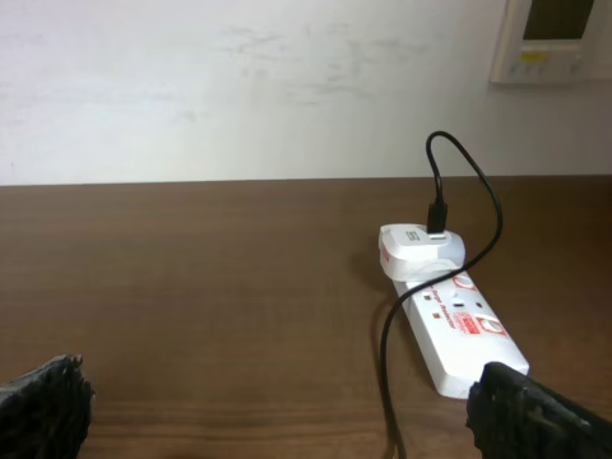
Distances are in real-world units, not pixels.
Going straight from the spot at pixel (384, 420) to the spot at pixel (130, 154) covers 0.490 meters.
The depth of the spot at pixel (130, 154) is 0.581 meters.
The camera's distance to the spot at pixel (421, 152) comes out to 0.621 meters.
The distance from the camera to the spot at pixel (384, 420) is 0.277 meters.
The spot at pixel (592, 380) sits 0.312 meters from the camera.
